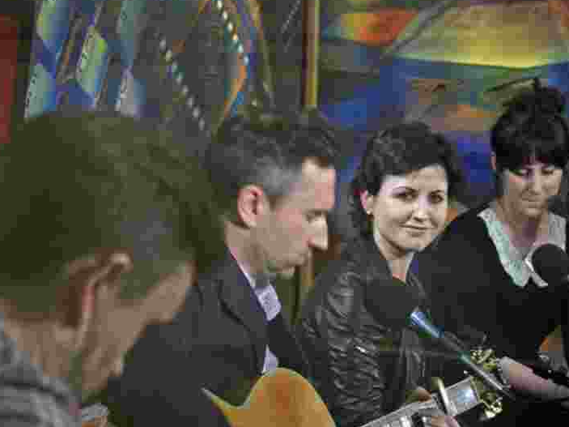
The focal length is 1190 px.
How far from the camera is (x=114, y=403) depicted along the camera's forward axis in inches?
118

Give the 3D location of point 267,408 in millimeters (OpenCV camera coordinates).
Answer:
(-45, 516, 3157)

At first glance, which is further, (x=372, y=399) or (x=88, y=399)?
(x=372, y=399)

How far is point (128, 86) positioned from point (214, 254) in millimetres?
1568

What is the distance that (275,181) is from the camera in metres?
3.31

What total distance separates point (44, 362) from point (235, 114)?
6.44 ft

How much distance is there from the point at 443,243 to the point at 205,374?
2.97 ft

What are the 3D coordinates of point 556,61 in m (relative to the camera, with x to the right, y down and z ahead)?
(0.83, -0.46, 3.65)

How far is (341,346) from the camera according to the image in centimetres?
354

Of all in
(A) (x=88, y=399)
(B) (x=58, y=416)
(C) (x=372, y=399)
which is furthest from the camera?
(C) (x=372, y=399)

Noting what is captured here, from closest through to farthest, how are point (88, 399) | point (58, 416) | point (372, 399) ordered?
point (58, 416) < point (88, 399) < point (372, 399)

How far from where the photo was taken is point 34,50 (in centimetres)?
293

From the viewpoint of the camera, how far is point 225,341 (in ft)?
10.5

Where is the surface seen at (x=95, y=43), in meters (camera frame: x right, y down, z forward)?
(-0.50, -0.44, 3.10)

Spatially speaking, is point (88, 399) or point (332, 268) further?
point (332, 268)

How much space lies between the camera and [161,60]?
3333mm

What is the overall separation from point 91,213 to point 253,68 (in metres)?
2.08

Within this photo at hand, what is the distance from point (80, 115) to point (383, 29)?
2.16 meters

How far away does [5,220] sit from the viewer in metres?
1.57

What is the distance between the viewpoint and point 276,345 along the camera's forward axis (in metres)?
3.41

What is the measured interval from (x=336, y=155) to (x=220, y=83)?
1.34ft

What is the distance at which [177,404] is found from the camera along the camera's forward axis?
3005mm

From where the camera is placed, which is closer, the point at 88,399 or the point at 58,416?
the point at 58,416
